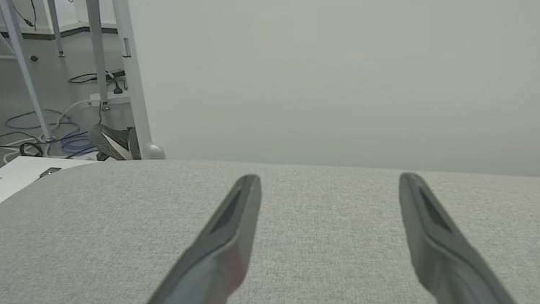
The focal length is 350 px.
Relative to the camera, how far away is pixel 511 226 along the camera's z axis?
0.326 metres

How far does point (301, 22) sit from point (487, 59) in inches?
12.79

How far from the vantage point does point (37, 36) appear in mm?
2430

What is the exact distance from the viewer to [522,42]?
53.7 centimetres

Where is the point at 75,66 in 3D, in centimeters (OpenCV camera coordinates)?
(-108.0, -47.7, 211.0)

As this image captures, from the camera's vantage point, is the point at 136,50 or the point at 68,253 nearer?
the point at 68,253

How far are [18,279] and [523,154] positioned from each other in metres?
0.772

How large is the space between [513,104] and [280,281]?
56.4cm

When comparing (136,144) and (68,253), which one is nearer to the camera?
(68,253)

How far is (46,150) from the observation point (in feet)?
4.193

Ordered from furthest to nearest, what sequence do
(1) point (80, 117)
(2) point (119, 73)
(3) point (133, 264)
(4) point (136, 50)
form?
(2) point (119, 73), (1) point (80, 117), (4) point (136, 50), (3) point (133, 264)

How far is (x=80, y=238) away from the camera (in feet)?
1.108

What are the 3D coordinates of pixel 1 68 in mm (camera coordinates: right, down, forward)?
(-1493, -464, 2125)

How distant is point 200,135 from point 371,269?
20.66 inches

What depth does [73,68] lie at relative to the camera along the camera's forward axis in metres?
2.094

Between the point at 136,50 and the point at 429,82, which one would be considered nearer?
the point at 429,82

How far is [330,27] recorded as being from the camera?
0.590 meters

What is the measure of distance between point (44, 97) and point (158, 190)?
164.6 cm

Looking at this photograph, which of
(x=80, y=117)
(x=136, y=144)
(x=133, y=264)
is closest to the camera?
(x=133, y=264)

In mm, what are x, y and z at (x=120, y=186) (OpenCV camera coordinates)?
(-167, 39, 419)

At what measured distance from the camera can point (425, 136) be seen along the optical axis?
0.645 m

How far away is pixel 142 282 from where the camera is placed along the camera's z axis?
0.284 m

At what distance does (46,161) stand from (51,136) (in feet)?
1.803
